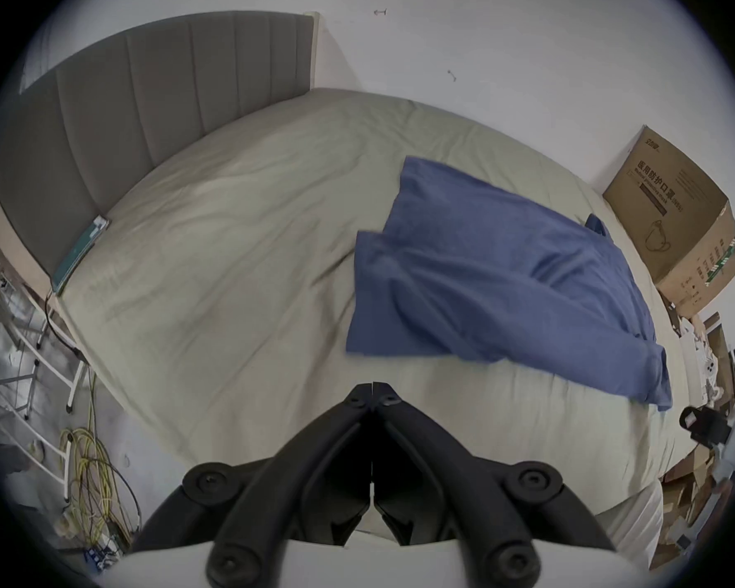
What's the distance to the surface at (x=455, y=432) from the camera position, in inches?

The camera is 6.4 inches from the surface at (x=455, y=432).

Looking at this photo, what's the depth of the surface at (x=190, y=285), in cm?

The depth is 19.6 centimeters.

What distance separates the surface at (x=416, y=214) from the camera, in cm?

29.5 centimeters.

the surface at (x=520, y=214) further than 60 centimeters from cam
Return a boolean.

false

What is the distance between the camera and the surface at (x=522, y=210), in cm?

Somewhere near 34.9 centimeters.

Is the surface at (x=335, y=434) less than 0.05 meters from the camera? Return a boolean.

false

